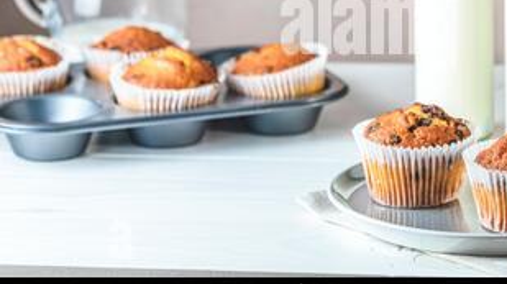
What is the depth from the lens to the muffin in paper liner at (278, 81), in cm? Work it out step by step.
Edges: (229, 84), (328, 54)
Real size across the line of sight ≈ 7.9 cm
Size in pixels = √((328 − 229)² + (84 − 54)²) = 103 px
Focal length ≈ 2040 px
Distance from the camera = focal length × real size / size in pixels = 2040 × 7.9 / 103 = 156.5 cm
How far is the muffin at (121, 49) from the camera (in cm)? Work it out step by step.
Edges: (87, 72), (161, 32)
Real size across the line of sight ≈ 6.7 cm
Size in pixels = √((161 − 87)² + (72 − 32)²) = 84 px
Distance from the camera = focal length × real size / size in pixels = 2040 × 6.7 / 84 = 162.7 cm
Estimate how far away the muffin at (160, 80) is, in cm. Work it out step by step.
Edges: (112, 92), (217, 70)
Real size across the line of sight ≈ 8.0 cm
Size in pixels = √((217 − 112)² + (92 − 70)²) = 107 px
Distance from the camera = focal length × real size / size in pixels = 2040 × 8.0 / 107 = 152.5 cm
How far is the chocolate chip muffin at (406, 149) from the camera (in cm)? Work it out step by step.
Edges: (353, 137), (474, 137)
Real size across the line of sight ≈ 8.0 cm
Size in pixels = 474 − 353 = 121 px
Distance from the camera = focal length × real size / size in pixels = 2040 × 8.0 / 121 = 134.9 cm
